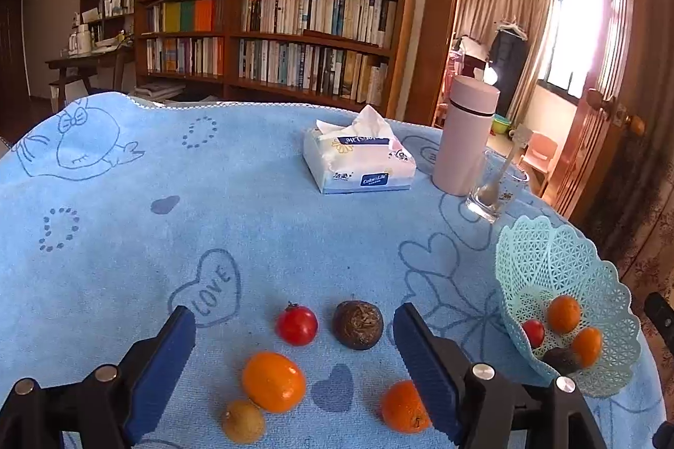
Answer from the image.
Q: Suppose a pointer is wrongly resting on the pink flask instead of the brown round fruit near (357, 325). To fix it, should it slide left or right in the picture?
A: left
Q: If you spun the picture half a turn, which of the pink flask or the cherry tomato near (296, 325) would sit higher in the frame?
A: the cherry tomato
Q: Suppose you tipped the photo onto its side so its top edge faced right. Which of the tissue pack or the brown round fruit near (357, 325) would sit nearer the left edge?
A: the brown round fruit
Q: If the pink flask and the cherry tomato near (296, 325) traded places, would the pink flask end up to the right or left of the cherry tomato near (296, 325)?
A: left
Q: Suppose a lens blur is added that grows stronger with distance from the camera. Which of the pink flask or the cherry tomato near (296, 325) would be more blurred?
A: the pink flask
